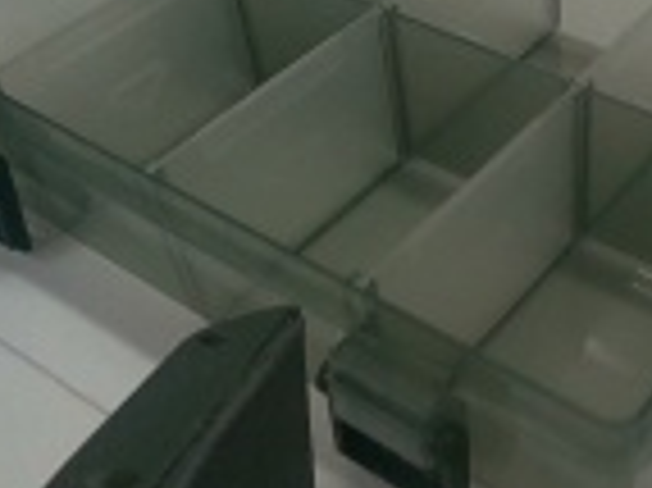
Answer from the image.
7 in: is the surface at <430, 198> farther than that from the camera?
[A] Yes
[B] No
A
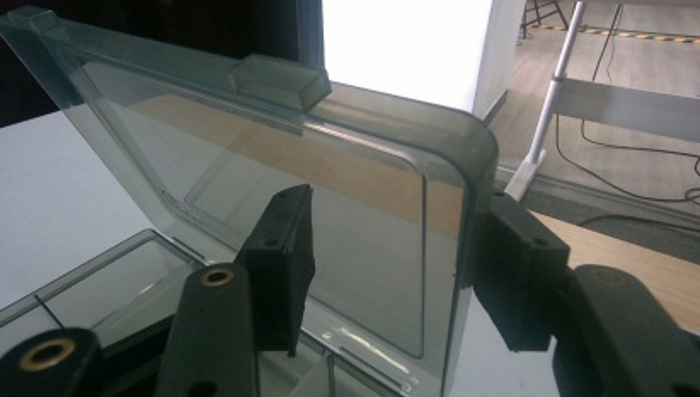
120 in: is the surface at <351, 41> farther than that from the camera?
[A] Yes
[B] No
B
